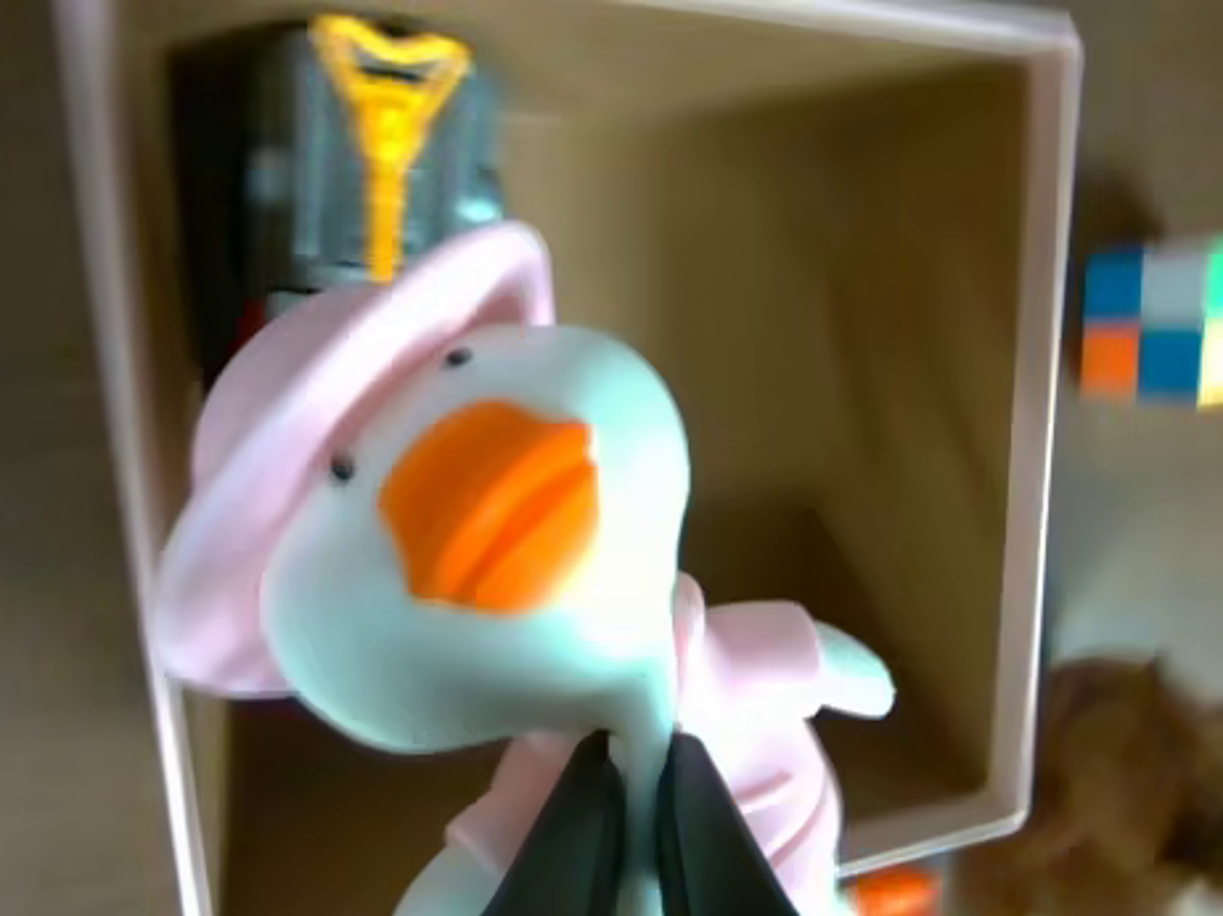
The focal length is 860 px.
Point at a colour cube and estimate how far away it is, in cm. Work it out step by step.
Position in the image: (1189, 303)
Endpoints: (1196, 242), (1196, 403)
Size in pixels = 403 - 242 = 161 px
Actual size ~ 5.4 cm
Depth = focal length * actual size / size in pixels = 860 * 5.4 / 161 = 28.8 cm
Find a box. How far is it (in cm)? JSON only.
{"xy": [790, 160], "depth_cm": 27.2}
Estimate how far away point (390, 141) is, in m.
0.165
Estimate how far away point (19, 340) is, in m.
0.212
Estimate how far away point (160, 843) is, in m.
0.242
